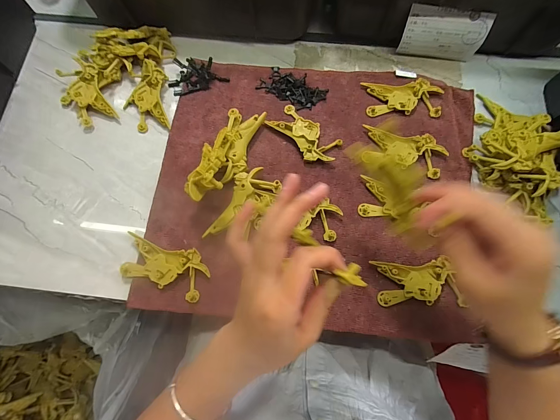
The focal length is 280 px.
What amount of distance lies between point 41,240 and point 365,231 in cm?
39.1

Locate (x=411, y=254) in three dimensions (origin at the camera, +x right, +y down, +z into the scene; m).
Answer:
(0.151, 0.051, 0.320)

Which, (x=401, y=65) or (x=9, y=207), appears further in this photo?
(x=401, y=65)

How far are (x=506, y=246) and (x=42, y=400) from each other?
770 millimetres

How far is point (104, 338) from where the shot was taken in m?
0.381

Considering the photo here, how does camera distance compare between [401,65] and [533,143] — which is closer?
[533,143]

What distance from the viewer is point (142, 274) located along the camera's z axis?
31.3 cm

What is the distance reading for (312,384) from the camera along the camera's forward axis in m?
0.329

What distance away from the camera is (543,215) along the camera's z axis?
0.325 m

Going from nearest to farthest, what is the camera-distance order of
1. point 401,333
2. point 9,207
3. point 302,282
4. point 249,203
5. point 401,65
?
point 302,282 → point 249,203 → point 401,333 → point 9,207 → point 401,65

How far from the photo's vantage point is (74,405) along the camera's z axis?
0.526 metres

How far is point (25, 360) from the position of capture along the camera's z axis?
561mm

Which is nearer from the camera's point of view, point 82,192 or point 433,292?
point 433,292

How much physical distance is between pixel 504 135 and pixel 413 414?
0.361 metres

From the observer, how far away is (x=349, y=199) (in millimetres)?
343

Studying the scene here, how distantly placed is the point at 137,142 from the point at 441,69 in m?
0.439

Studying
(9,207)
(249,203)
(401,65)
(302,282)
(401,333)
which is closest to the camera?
(302,282)

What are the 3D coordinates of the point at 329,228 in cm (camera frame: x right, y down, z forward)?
(5.9, 2.2, 33.1)

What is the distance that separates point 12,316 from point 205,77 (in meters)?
0.431

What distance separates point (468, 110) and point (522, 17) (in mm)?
120

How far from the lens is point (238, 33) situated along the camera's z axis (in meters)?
0.410

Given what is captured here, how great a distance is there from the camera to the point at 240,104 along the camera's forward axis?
15.14 inches

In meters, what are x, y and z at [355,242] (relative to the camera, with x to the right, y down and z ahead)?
(0.089, 0.039, 0.328)
